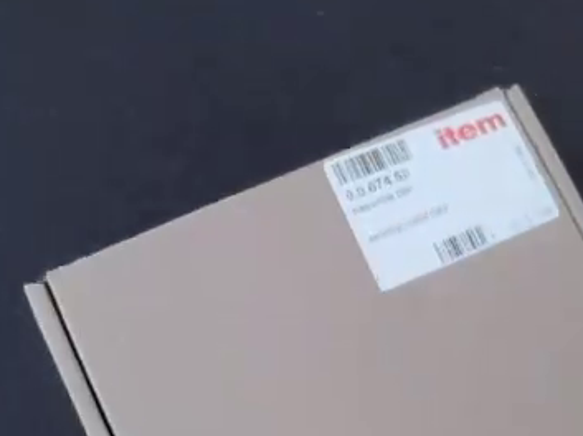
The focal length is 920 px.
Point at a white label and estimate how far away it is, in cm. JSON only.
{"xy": [441, 185], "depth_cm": 28.1}
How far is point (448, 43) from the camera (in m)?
0.410
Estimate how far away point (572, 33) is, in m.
0.419
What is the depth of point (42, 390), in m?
0.344
